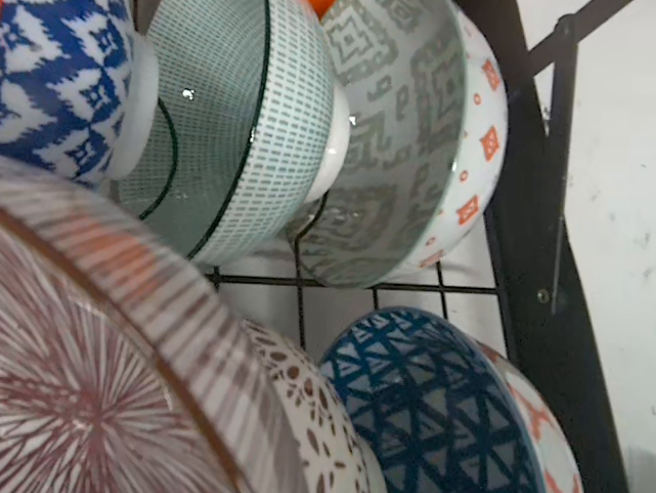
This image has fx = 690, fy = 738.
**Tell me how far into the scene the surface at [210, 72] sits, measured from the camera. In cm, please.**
Roughly 23.7 cm.

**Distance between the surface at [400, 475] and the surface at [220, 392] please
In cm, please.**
About 16.3 cm.

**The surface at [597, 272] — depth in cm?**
That's 40.1 cm.

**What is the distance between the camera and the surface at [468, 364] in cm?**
Depth: 21.1 cm.

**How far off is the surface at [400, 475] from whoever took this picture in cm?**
Estimated at 23.0 cm.

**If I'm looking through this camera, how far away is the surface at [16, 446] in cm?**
13.6 cm.

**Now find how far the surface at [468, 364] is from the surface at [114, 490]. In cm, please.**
Looks like 11.1 cm.

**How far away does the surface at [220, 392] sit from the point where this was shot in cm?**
The camera is 7.9 cm from the surface at [220, 392].

